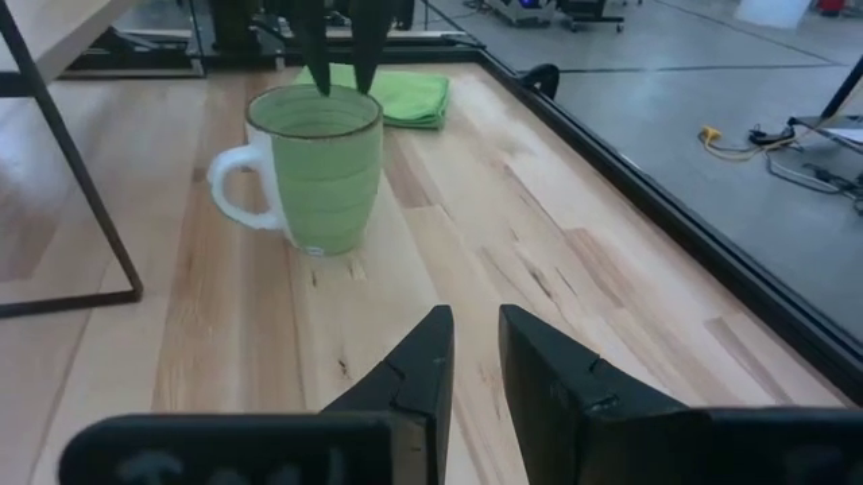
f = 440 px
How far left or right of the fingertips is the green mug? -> 8.3 cm to the left.
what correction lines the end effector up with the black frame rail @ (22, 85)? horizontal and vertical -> 19.2 cm to the left and 5.4 cm up.
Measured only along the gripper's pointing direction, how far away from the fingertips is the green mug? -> Approximately 17.1 cm.
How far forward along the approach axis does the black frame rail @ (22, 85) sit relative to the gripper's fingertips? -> Approximately 10.9 cm.
